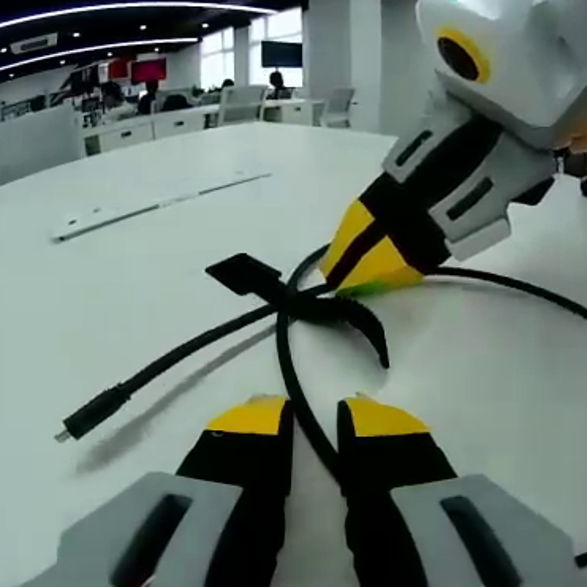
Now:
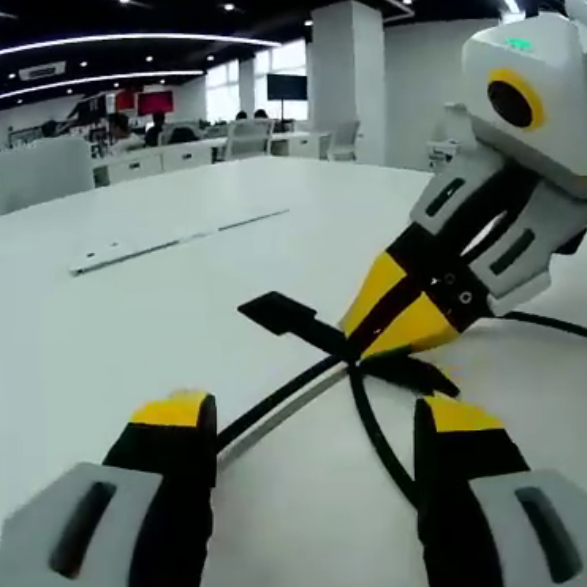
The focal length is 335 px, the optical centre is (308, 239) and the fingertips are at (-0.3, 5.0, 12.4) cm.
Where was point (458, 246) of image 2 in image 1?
[421, 193]
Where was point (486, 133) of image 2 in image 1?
[451, 86]
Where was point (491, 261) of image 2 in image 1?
[448, 207]
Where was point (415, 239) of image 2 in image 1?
[384, 188]
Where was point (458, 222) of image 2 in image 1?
[423, 171]
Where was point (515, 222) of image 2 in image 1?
[475, 171]
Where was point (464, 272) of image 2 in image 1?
[424, 218]
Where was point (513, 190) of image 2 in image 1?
[477, 141]
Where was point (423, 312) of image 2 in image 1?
[386, 253]
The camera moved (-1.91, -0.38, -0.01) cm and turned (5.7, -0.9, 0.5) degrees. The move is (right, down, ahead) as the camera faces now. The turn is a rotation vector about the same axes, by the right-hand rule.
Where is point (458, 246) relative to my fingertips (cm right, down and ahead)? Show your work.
Match in image 1: (421, 193)
Lens distortion: too large to triangulate
Estimated depth ≈ 15.8 cm
Right of the camera ≈ 7.6 cm
Down from the camera ≈ 0.3 cm
From the fingertips = (right, down, depth) - fingertips = (7.6, 0.3, 15.8) - (-0.3, 5.0, 12.4) = (7.9, -4.7, 3.4) cm
If I closed now, would that point be between the fingertips? no
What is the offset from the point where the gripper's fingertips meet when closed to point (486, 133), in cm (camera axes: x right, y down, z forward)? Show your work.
Match in image 1: (451, 86)
Lens distortion: too large to triangulate
Estimated depth ≈ 14.2 cm
Right of the camera ≈ 8.7 cm
Down from the camera ≈ -5.2 cm
From the fingertips = (right, down, depth) - fingertips = (8.7, -5.2, 14.2) - (-0.3, 5.0, 12.4) = (9.0, -10.2, 1.8) cm
If I closed now, would that point be between the fingertips? no
